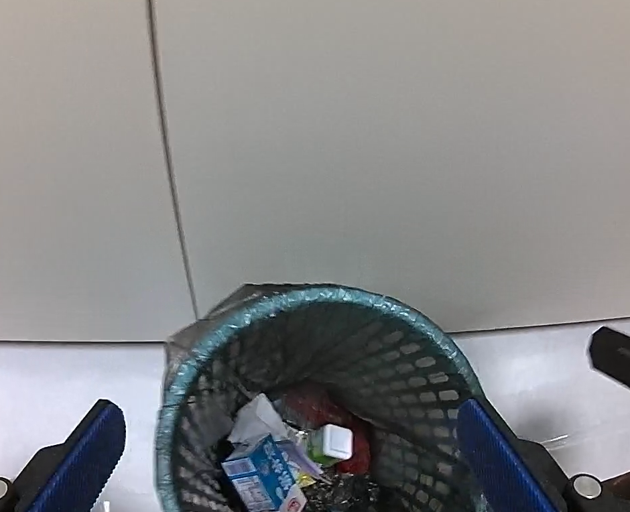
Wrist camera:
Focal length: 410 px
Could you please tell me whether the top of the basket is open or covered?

Open at the top

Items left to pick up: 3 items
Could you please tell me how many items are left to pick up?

There are 3 items left to pick up.

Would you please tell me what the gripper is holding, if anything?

The gripper does not appear to be holding anything.

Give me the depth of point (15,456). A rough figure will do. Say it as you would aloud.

Forty centimetres.

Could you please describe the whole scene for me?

A round mesh basket with a teal rim and a dark plastic liner stands on a pale, shiny floor in front of plain light-coloured panels. Inside it are a blue-and-white carton, a small item with a white square top, and some crumpled wrappers. Two dark gripper fingers with blue pads reach in from the lower left and right.

